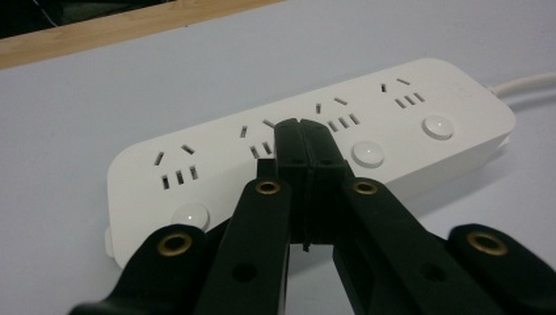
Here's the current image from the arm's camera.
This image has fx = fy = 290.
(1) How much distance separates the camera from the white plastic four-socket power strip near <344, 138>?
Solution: 13.8 centimetres
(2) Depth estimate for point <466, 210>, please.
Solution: 15.2 centimetres
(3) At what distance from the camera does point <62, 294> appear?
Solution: 12.8 centimetres
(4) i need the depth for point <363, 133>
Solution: 14.0 centimetres
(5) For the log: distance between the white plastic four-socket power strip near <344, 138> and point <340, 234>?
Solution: 6.6 centimetres
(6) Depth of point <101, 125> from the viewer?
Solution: 19.0 centimetres
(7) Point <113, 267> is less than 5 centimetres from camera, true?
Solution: no
